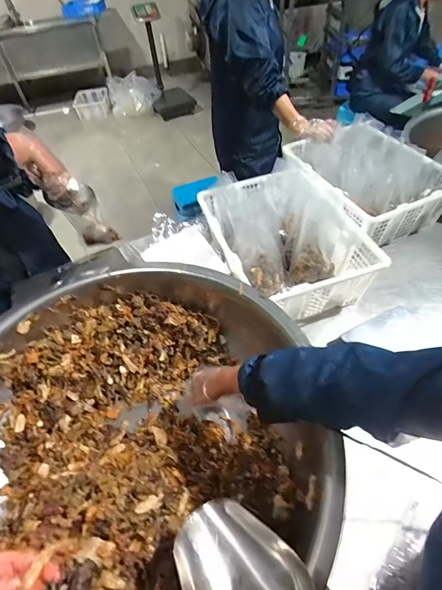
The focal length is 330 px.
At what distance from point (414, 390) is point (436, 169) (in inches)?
39.60

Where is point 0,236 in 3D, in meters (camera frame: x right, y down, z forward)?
(-0.623, -0.164, 0.927)

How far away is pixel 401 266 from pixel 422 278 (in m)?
0.069

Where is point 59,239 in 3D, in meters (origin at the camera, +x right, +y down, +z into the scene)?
(-0.613, -0.212, 1.243)

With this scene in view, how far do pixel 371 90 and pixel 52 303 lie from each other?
264.8cm

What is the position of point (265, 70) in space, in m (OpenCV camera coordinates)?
(0.174, -0.871, 1.271)

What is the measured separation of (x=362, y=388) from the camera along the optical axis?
1.212 ft

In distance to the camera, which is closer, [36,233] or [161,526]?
[161,526]

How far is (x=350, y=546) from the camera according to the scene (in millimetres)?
567

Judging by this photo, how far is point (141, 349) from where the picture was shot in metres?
0.802

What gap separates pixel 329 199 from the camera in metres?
0.927

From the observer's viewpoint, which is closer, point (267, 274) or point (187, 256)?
point (267, 274)

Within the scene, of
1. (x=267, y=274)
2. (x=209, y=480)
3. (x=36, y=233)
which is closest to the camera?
(x=209, y=480)

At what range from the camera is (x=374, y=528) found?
1.913ft

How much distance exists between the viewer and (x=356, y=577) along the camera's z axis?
0.536 meters

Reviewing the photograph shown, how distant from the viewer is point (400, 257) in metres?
1.025

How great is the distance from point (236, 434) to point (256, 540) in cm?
28.8

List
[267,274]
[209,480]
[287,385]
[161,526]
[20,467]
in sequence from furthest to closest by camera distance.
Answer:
1. [267,274]
2. [20,467]
3. [209,480]
4. [161,526]
5. [287,385]

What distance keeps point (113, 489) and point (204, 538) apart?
8.43 inches

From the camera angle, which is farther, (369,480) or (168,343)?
(168,343)

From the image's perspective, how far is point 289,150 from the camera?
46.62 inches

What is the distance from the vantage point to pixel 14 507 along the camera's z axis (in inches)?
25.01

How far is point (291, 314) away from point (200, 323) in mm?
260
